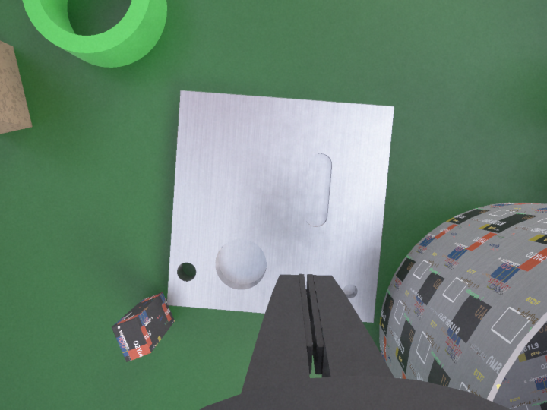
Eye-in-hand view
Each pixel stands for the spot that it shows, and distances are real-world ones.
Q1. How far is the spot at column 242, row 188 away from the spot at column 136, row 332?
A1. 0.14 meters

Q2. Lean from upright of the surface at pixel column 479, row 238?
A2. 2 deg

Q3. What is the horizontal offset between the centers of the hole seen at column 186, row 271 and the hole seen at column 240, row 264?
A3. 0.05 meters

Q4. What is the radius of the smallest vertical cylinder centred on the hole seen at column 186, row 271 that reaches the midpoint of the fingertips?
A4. 0.11 meters

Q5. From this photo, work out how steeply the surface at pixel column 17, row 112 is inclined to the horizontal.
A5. 90 deg

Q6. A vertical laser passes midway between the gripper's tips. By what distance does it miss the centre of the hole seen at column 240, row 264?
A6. 0.06 meters

